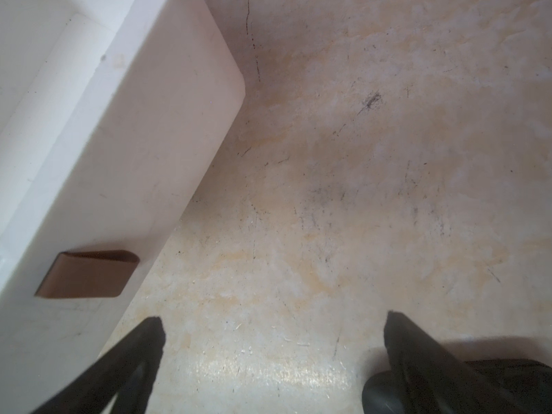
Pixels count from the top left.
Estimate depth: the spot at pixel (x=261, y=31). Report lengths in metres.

Approx. 0.349 m

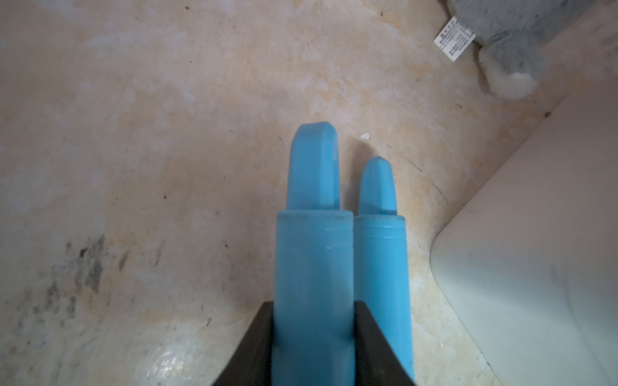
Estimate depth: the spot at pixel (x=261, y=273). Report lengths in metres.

Approx. 0.134 m

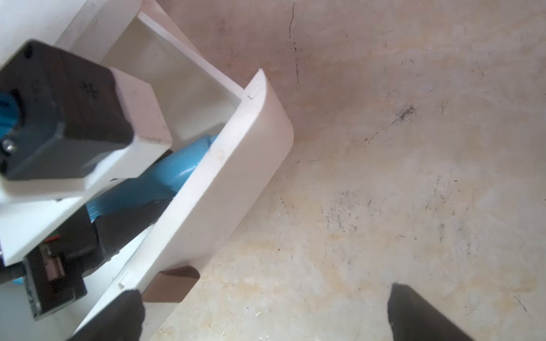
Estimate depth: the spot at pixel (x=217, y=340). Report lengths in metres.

Approx. 0.339 m

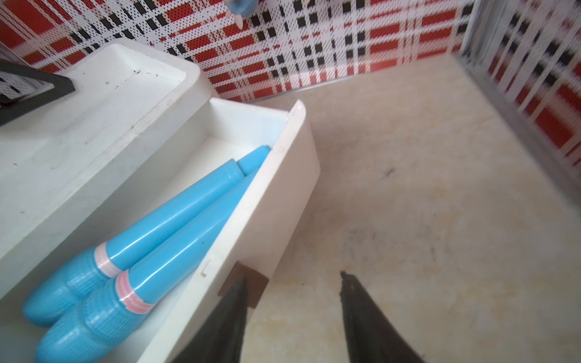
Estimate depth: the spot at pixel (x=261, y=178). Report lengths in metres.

Approx. 0.144 m

